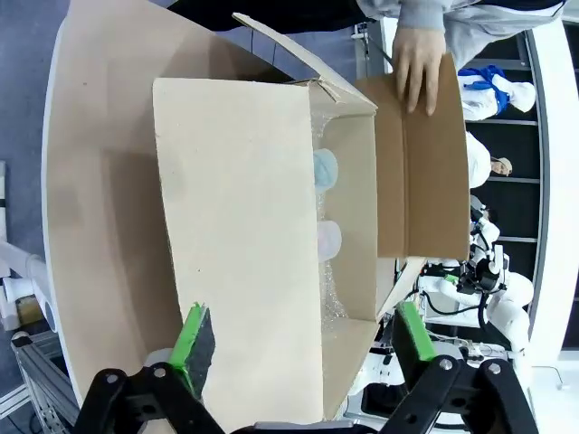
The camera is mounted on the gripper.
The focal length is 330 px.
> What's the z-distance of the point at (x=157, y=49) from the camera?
23.6 centimetres
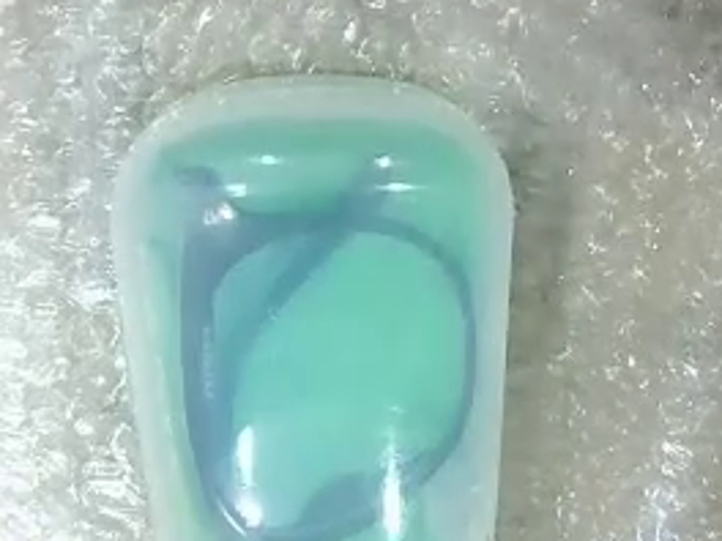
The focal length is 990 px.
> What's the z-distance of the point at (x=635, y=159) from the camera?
16.8 centimetres
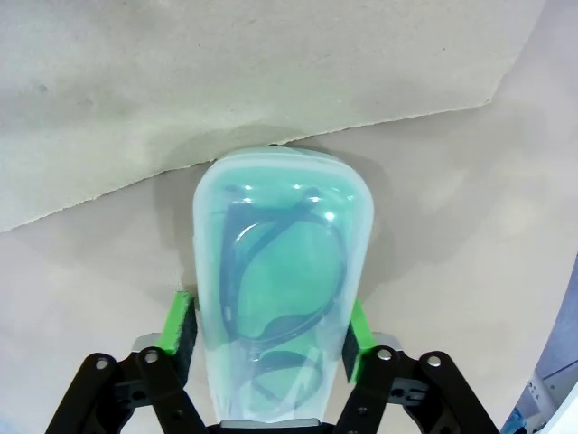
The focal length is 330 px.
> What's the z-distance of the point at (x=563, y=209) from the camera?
13.2 centimetres
